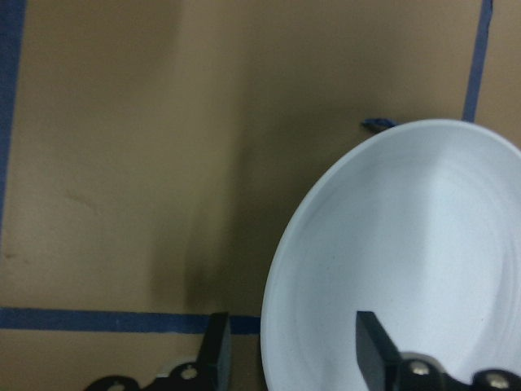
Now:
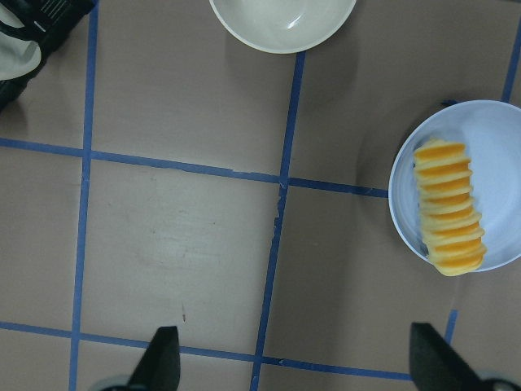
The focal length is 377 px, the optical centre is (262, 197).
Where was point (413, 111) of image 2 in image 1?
[309, 139]
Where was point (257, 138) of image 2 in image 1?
out of view
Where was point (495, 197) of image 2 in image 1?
[456, 309]
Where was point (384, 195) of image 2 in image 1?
[252, 330]
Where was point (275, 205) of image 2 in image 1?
out of view
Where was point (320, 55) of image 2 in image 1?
out of view
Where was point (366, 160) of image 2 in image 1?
[210, 250]
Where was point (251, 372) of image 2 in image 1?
out of view
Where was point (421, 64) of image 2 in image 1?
[321, 40]
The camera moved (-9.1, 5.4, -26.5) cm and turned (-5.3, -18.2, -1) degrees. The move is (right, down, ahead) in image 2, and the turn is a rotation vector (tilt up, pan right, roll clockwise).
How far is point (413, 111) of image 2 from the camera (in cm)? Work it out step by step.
In image 1: (309, 139)
Lens distortion: small
With the camera's turn undone = (309, 139) rotated by (5.3, 18.2, 1) degrees = (444, 97)
Shift in x = 444 − 413 = 31 px
Pixels from centre = 444 − 262 = 182 px
Depth = (focal length × move right − pixels from centre × move ahead) ÷ shift = (377 × (-9.1) − 182 × (-26.5)) ÷ 31 = (-3430.7 − (-4823)) ÷ 31 = 1392.3 ÷ 31 = 44.9 cm
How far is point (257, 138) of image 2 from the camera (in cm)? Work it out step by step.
In image 1: out of view, so can't triangulate
Depth by eye ≈ 45.1 cm
